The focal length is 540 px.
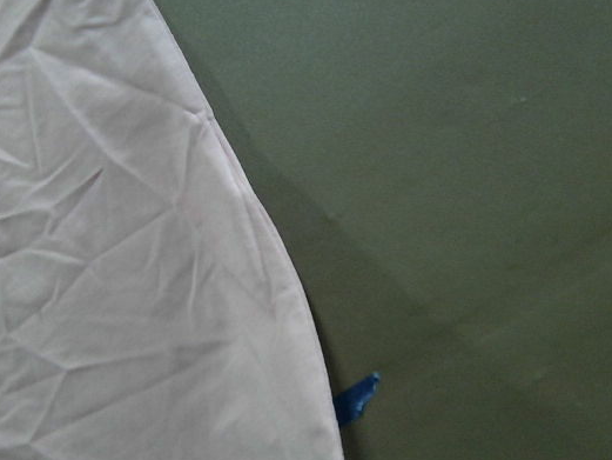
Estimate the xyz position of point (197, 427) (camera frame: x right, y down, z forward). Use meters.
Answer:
(-0.040, 0.072, 0.199)

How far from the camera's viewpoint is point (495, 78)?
0.185m

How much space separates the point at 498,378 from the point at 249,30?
15.0 cm

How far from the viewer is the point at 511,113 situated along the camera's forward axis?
18.5 centimetres

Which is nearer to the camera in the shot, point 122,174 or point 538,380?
point 538,380

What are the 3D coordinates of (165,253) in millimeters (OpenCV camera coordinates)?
(-52, 9, 201)

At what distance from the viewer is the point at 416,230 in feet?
0.620

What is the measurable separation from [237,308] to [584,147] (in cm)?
13.1

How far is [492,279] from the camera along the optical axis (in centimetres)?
18.5

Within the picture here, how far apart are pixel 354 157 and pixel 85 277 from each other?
0.111m

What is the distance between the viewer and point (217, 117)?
0.653ft

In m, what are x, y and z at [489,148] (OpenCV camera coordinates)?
(0.062, -0.028, 0.186)

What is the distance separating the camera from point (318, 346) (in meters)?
0.190

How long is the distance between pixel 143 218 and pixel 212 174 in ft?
0.101

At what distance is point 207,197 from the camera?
0.651 feet

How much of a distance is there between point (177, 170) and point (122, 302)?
2.14 inches

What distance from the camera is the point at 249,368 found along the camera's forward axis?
0.644 feet

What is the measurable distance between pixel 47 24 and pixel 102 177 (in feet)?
0.211

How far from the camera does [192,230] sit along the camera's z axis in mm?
199
